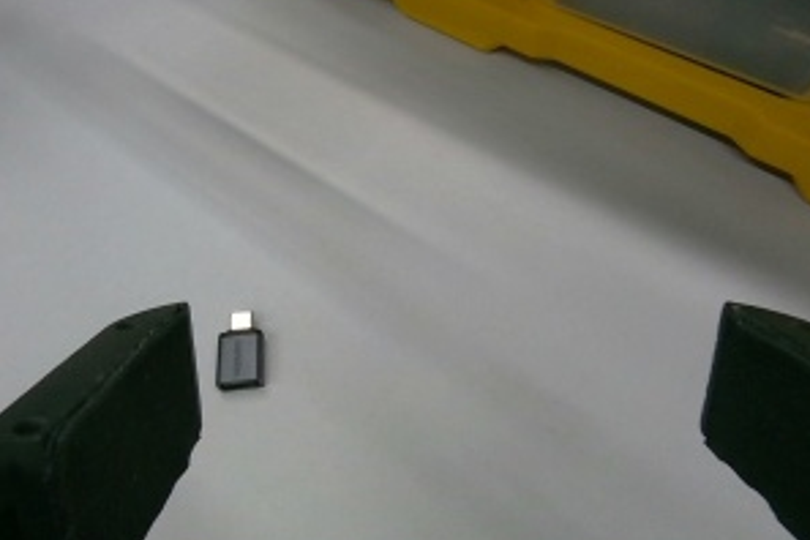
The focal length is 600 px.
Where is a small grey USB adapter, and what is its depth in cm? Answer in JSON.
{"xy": [244, 339], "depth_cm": 18.9}
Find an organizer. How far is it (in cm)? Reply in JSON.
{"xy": [808, 58], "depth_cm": 19.2}
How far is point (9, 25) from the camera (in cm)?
30.1
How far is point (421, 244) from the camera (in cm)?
21.1
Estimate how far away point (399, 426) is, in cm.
17.7
